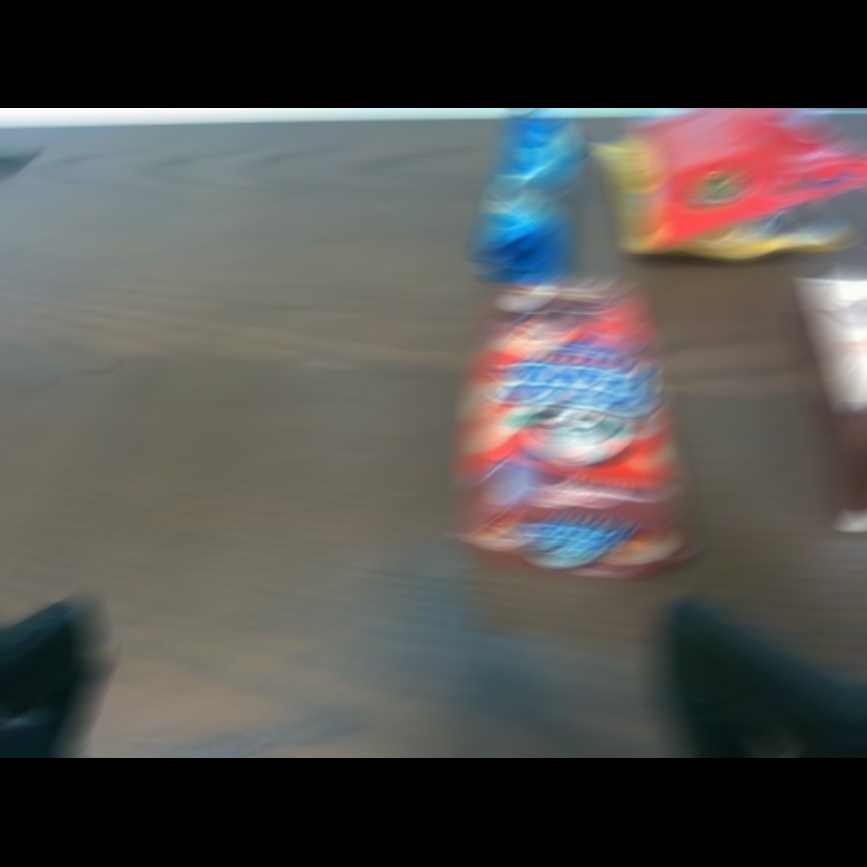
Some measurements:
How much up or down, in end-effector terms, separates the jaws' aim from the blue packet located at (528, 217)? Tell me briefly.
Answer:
4.3 cm up relative to the gripper axis.
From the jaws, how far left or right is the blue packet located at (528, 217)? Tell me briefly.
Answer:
About 9.2 cm to the right.
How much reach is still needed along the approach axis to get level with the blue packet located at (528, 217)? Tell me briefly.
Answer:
28.9 cm ahead.
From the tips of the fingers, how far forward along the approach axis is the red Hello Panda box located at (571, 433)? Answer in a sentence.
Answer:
It's 13.5 cm.
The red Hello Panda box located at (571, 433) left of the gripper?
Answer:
Nope
